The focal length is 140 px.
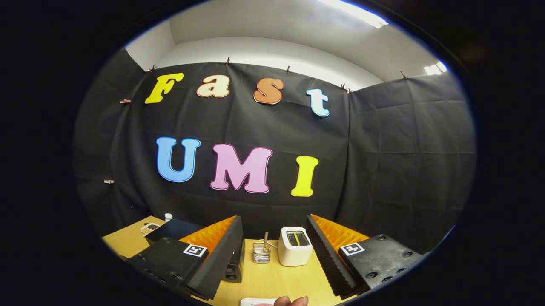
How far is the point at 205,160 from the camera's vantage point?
0.773m

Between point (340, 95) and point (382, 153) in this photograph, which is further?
point (340, 95)

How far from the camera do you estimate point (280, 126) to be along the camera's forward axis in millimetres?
870

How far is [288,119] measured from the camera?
2.903ft

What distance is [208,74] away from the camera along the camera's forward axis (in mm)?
791

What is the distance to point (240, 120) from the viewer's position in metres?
0.821

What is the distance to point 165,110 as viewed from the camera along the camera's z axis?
2.354 feet

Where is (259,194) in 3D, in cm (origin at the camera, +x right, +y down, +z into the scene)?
(-10.0, 24.8, 82.3)

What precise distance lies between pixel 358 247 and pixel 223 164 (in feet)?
2.694

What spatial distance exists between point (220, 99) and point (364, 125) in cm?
105.6

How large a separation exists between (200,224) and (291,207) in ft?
2.077

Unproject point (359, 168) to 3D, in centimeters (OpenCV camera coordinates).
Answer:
(59.8, 8.2, 86.9)

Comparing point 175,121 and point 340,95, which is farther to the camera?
point 340,95

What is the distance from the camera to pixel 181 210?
0.710 m

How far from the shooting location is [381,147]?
28.84 inches

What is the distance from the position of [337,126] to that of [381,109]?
39.0 centimetres

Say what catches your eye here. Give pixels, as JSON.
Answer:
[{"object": "small white-capped bottle", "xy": [168, 217]}, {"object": "small clear wire-frame holder", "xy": [261, 253]}, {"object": "light wooden tabletop", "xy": [272, 280]}]
